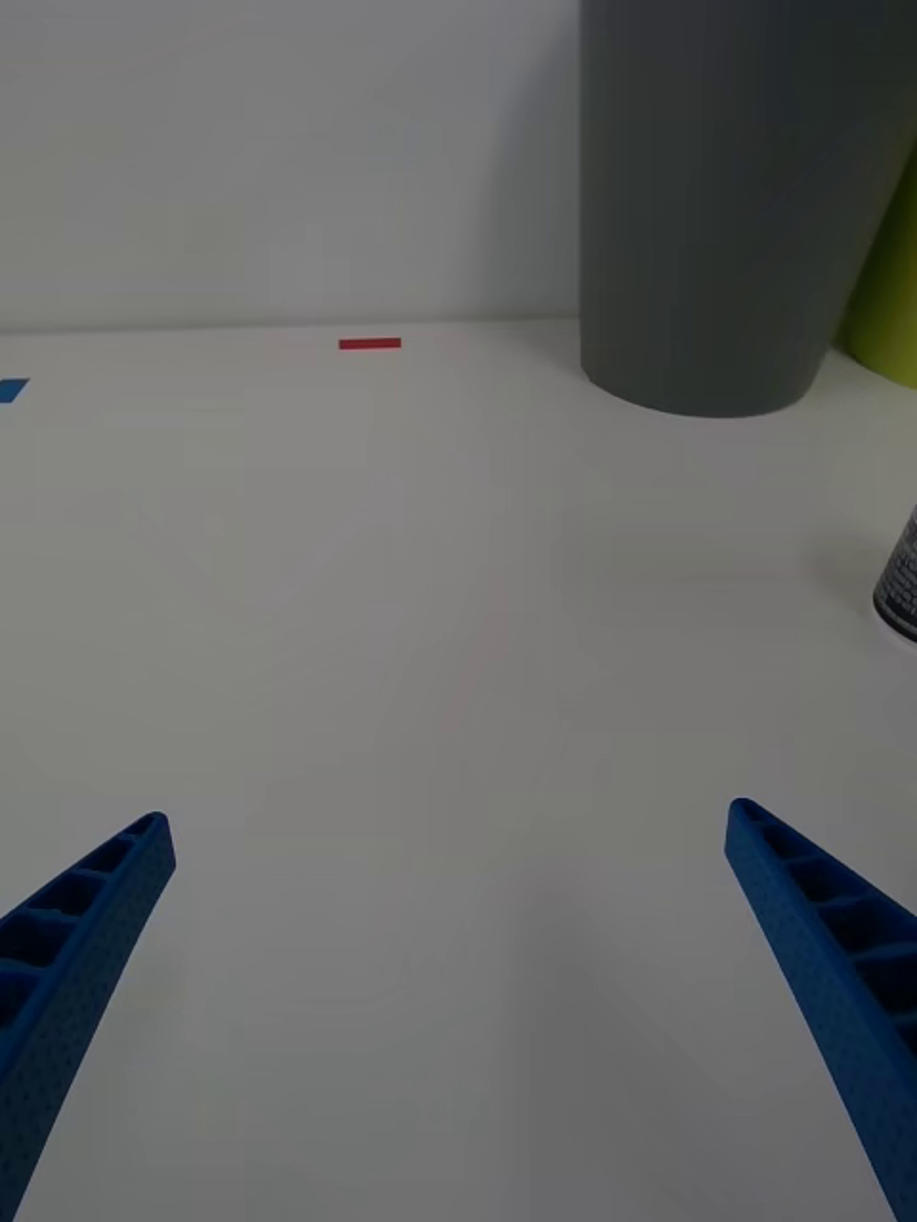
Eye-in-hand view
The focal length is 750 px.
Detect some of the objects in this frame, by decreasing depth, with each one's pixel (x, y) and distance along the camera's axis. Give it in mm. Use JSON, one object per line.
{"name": "red tape strip", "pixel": [346, 344], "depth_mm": 552}
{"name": "dark gray bin", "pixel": [742, 161], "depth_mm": 366}

